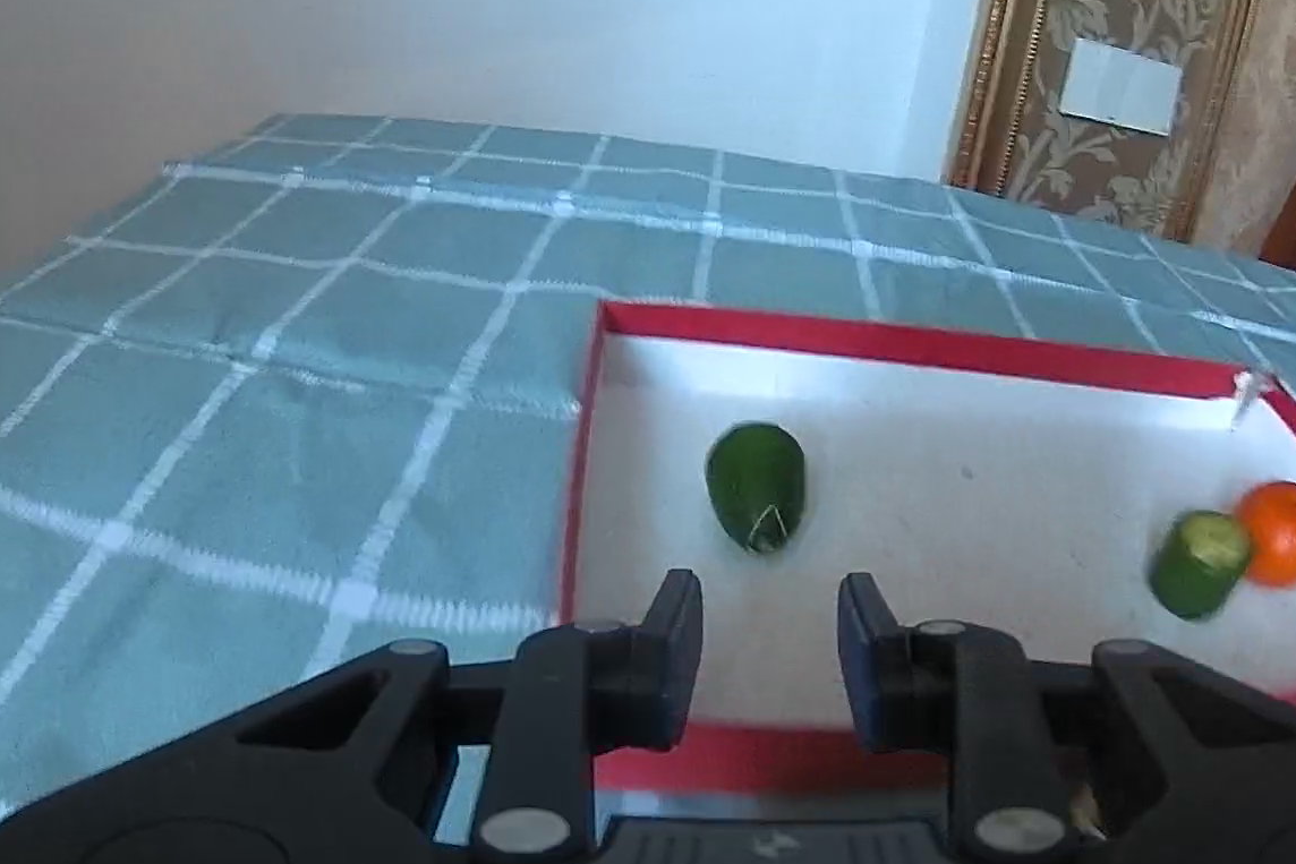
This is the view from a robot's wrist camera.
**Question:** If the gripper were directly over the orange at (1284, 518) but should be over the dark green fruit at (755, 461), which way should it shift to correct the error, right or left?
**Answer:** left

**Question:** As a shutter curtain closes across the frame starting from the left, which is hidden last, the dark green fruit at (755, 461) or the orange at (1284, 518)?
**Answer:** the orange

